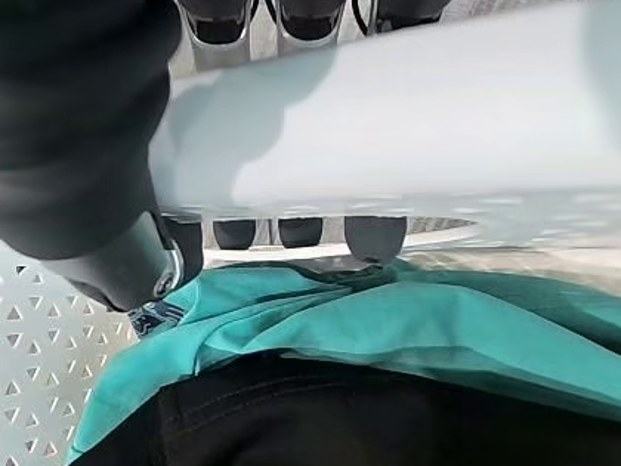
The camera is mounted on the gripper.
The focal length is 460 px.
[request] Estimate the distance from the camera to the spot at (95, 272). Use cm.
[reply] The z-distance from the camera to the spot at (95, 272) is 8.2 cm.
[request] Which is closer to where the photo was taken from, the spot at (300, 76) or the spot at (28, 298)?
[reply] Weighing the spot at (300, 76) against the spot at (28, 298) for camera distance, the nearer is the spot at (300, 76).
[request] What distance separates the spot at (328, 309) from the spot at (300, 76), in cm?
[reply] The 3D distance between the spot at (328, 309) and the spot at (300, 76) comes to 10.6 cm.
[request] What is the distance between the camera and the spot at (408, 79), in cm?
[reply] By my estimate, the spot at (408, 79) is 6.8 cm from the camera.
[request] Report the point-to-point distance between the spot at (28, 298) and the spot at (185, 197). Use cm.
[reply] The real-world distance between the spot at (28, 298) and the spot at (185, 197) is approximately 14.5 cm.
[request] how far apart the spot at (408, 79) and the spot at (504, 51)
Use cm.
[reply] Taking depth into account, the spot at (408, 79) and the spot at (504, 51) are 1.2 cm apart.
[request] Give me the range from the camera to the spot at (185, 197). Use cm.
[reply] The picture puts the spot at (185, 197) at a depth of 8.5 cm.
